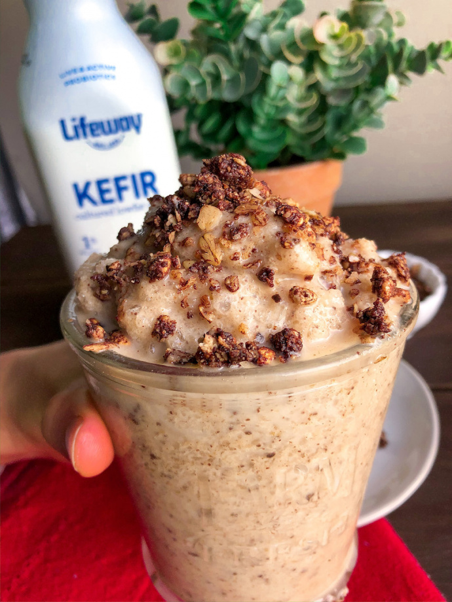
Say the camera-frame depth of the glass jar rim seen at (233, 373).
About 14.6 cm.

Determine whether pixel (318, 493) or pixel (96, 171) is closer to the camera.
Pixel (318, 493).

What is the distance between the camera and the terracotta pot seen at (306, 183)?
About 37.1 cm.

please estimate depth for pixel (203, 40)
About 34.2 cm.

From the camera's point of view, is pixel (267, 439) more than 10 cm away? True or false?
True.

